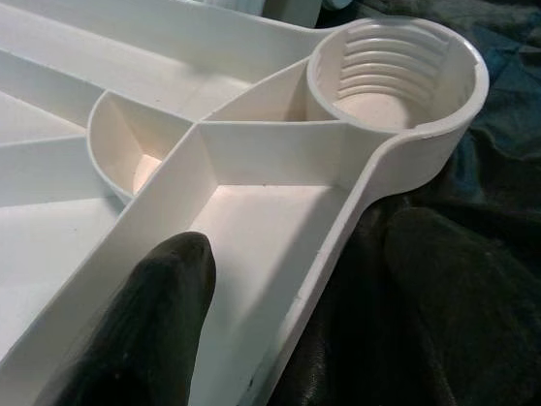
### Estimate the distance that separates the surface at (238,51) and the surface at (353,286).
10.3 centimetres

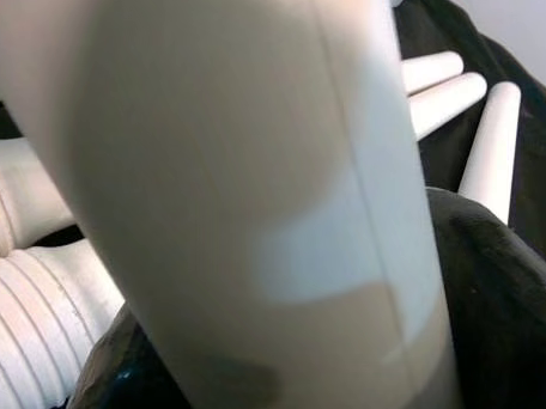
### Estimate the distance that separates the surface at (499,303) and the surface at (109,31).
5.6 centimetres

